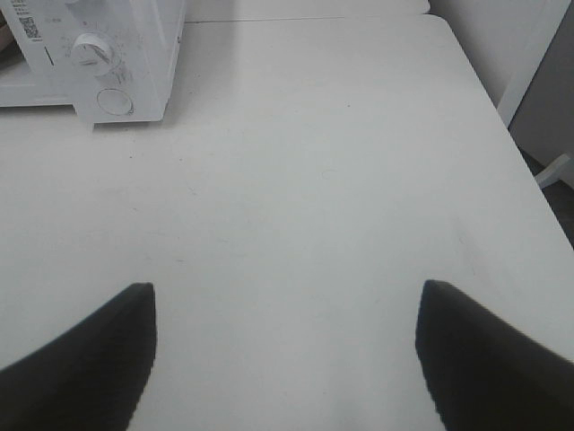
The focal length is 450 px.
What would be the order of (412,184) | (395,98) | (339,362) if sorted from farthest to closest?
(395,98)
(412,184)
(339,362)

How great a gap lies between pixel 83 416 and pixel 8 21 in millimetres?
450

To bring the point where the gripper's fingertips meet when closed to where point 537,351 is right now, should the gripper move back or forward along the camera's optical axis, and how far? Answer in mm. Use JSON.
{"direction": "back", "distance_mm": 37}

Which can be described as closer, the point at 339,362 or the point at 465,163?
the point at 339,362

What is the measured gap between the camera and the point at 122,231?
1.438 feet

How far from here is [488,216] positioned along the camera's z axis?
0.448 meters

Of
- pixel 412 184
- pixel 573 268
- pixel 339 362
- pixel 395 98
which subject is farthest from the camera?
pixel 395 98

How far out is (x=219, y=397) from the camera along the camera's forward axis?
1.112 ft

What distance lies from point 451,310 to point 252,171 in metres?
0.397

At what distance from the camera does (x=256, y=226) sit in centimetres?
43.9

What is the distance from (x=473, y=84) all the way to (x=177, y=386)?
1.643 ft

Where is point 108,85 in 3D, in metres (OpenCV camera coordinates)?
(-0.187, -0.119, 0.475)

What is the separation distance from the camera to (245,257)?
41.7cm

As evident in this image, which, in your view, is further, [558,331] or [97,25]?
[97,25]

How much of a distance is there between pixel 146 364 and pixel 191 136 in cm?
43.6

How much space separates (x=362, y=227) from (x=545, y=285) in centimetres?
16.5

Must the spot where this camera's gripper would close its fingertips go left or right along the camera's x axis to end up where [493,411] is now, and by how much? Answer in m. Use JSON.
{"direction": "right", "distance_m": 0.038}

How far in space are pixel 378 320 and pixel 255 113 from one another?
29.3 centimetres

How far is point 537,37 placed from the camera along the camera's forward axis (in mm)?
523

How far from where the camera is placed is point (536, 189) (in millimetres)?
473

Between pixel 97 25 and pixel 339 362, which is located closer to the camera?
pixel 339 362

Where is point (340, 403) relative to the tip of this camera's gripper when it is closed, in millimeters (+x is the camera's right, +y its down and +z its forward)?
(39, 120, 214)

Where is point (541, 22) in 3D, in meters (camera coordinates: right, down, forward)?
(0.287, -0.198, 0.512)

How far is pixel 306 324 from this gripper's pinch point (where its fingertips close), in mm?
264

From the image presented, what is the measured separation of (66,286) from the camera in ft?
1.311

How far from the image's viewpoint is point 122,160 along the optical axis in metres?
0.501

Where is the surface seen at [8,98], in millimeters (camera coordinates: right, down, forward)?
(-298, -107, 485)
